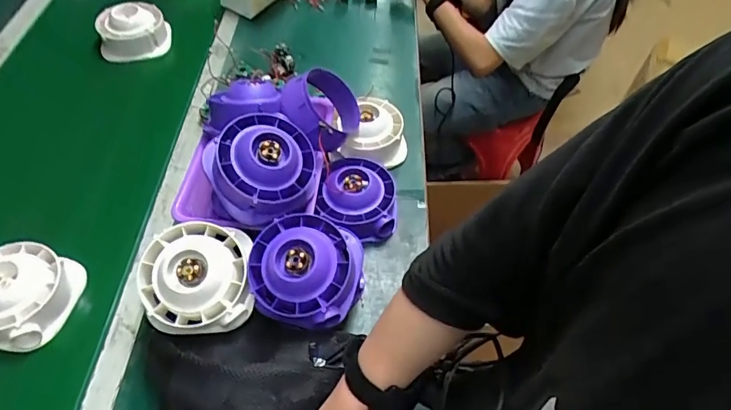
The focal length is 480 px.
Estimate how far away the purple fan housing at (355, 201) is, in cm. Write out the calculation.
Endpoints: (365, 159), (365, 244)
True size ~ 13.1 cm
Size in pixels = 244 - 159 = 85 px
Depth = focal length * true size / size in pixels = 480 * 13.1 / 85 = 74.0 cm
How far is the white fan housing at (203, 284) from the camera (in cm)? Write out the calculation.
Endpoints: (137, 277), (247, 277)
True size ~ 14.0 cm
Size in pixels = 247 - 137 = 110 px
Depth = focal length * true size / size in pixels = 480 * 14.0 / 110 = 61.1 cm
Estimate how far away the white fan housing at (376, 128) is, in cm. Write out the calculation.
Endpoints: (346, 139), (407, 155)
True size ~ 10.9 cm
Size in pixels = sqrt((407 - 346)**2 + (155 - 139)**2) = 63 px
Depth = focal length * true size / size in pixels = 480 * 10.9 / 63 = 83.0 cm
